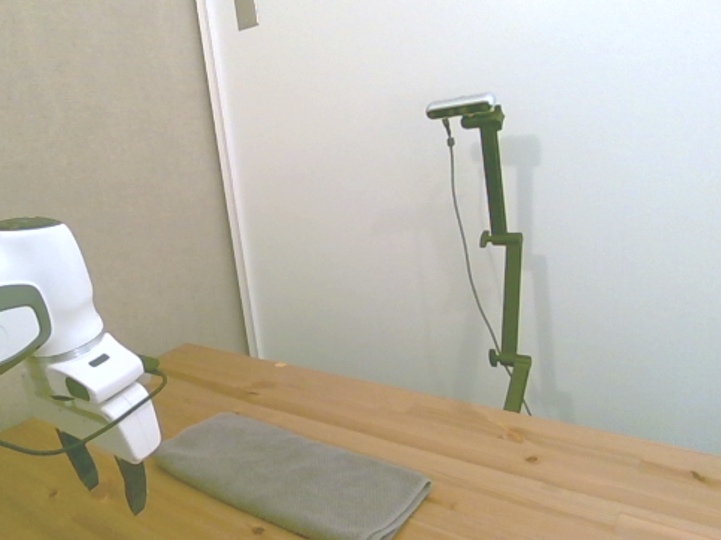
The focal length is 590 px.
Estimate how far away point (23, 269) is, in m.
0.548
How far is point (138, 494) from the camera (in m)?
0.666
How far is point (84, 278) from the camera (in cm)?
59.5
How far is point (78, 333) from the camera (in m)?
0.596
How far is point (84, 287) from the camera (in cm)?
59.4
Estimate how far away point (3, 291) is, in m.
0.526
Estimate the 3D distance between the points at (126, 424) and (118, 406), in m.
0.019
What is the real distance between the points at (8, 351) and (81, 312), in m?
0.087
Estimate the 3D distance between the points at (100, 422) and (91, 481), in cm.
15.3
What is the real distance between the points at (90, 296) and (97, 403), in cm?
10.9
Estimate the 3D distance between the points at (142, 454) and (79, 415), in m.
0.092
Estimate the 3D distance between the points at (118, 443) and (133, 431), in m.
0.032
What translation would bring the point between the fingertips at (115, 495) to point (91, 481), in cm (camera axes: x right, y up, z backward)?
-3.5, 1.1, -1.9
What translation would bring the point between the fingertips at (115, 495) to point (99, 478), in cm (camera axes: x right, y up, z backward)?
-2.8, 1.2, -2.8
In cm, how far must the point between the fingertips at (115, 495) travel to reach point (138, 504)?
5.0
